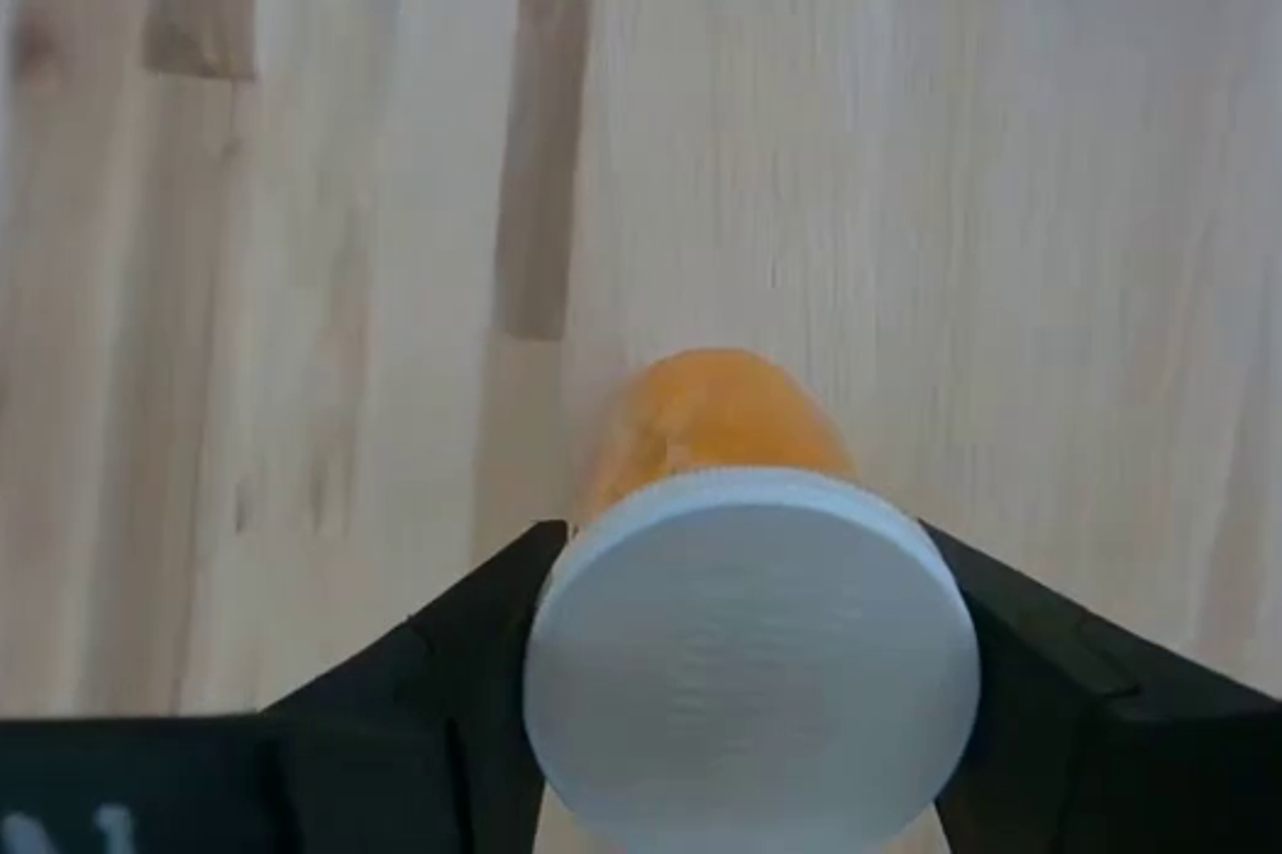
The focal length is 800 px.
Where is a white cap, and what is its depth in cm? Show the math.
Pixel: (755, 662)
Opposite edges: (528, 661), (977, 661)
Span in the image = 977 - 528 = 449 px
Real span ≈ 4.3 cm
Distance = focal length · real span / span in the image = 800 · 4.3 / 449 = 7.7 cm
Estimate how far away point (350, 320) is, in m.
0.289
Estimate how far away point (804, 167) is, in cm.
15.6
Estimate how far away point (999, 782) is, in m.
0.071
